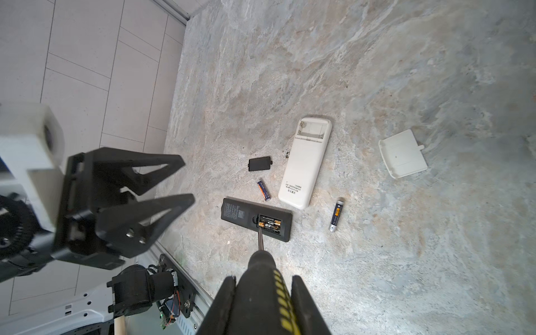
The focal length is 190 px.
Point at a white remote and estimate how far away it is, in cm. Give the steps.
Position in the image: (303, 170)
Edge pixels: (288, 156), (320, 166)
Span in the image = sqrt((320 - 288)^2 + (166 - 156)^2) = 34 px
Physical span ≈ 5.4 cm
Distance = focal length * physical span / span in the image = 190 * 5.4 / 34 = 30.2 cm
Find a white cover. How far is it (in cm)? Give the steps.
Position in the image: (402, 154)
Edge pixels: (396, 134), (411, 174)
Span in the image = sqrt((411 - 396)^2 + (174 - 134)^2) = 43 px
Physical span ≈ 4.9 cm
Distance = focal length * physical span / span in the image = 190 * 4.9 / 43 = 21.7 cm
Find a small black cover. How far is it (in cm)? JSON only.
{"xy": [260, 164], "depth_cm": 37.0}
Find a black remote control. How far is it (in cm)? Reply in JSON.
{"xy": [237, 212], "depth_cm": 38.4}
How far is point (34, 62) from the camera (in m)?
0.480
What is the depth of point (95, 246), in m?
0.161
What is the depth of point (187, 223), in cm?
52.3
